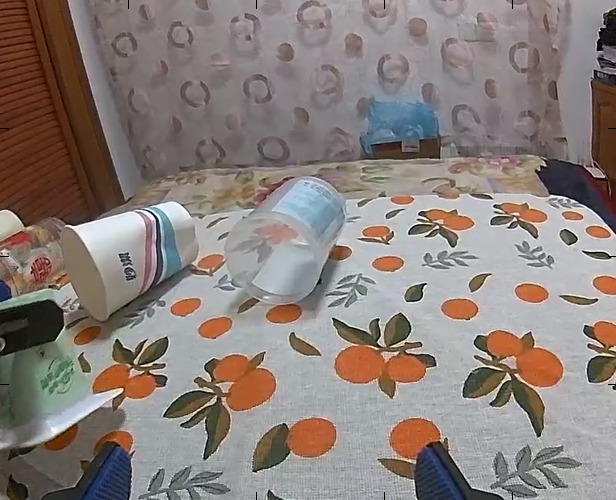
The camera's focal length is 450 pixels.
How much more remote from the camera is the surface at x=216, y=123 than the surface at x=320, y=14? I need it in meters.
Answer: The surface at x=216, y=123 sits 0.31 metres further back.
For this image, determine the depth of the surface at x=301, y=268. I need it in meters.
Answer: That's 0.27 metres.
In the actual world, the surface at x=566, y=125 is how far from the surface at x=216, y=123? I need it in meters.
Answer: roughly 1.74 metres
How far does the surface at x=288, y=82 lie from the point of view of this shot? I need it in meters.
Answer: Maybe 2.07 metres.
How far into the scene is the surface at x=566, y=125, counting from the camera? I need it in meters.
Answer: It's roughly 1.88 metres from the lens.
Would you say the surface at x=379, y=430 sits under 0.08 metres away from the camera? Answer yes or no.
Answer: No
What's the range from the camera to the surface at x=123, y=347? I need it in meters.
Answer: It's roughly 0.25 metres from the lens.
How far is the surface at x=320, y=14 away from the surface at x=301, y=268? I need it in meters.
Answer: Around 1.99 metres.
